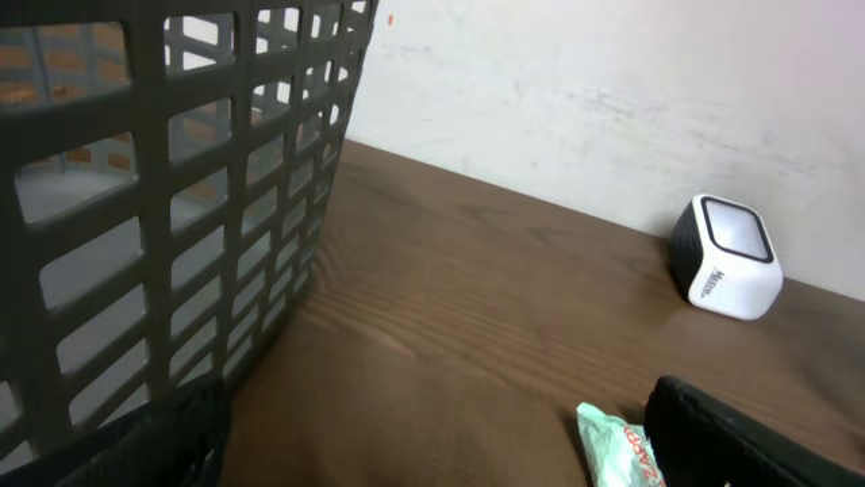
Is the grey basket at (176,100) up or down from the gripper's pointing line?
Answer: Up
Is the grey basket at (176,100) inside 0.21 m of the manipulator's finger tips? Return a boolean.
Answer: True
